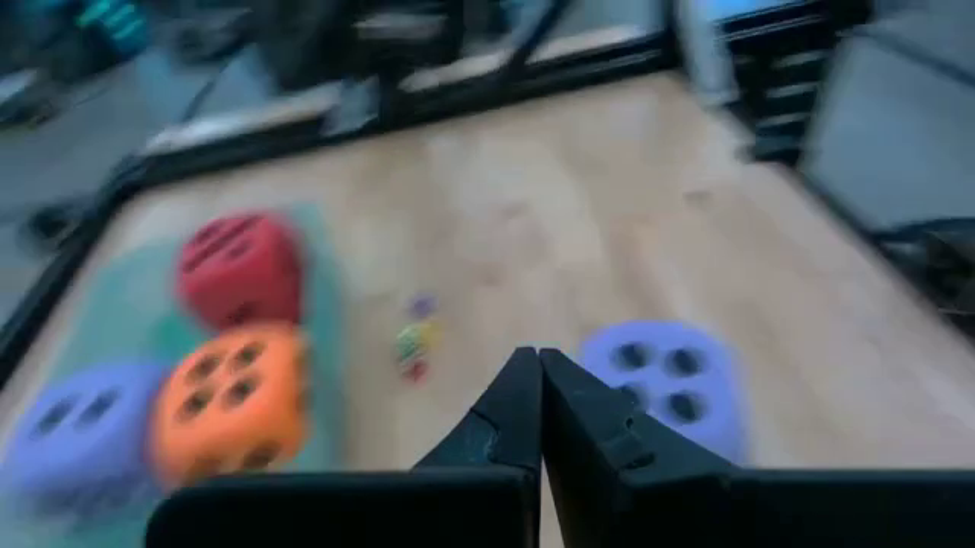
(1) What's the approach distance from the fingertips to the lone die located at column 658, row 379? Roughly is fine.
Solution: 0.11m
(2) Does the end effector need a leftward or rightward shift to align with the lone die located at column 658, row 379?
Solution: right
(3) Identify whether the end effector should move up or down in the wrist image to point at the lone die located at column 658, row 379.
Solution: down
